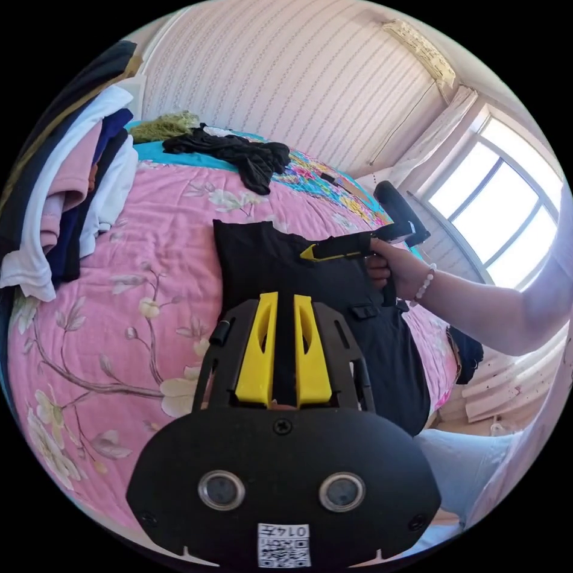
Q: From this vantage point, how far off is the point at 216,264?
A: 25.1 cm
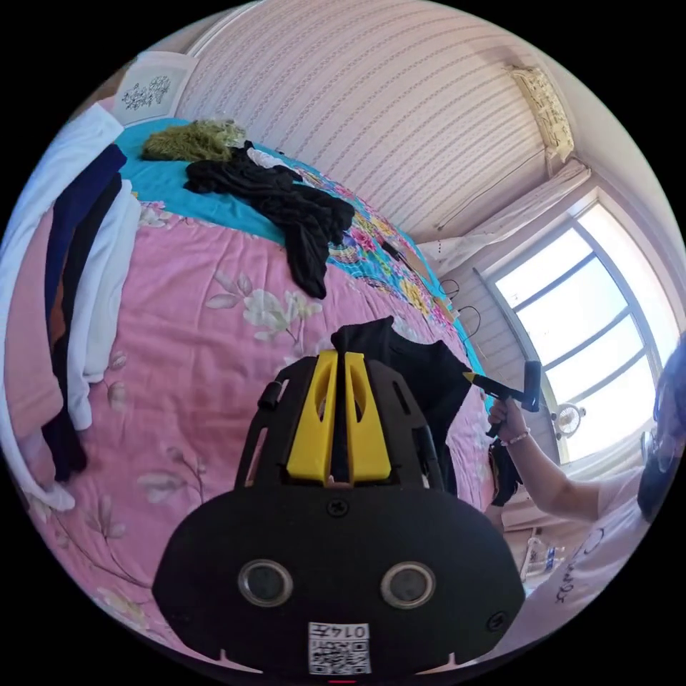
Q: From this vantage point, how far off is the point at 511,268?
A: 150.5 cm
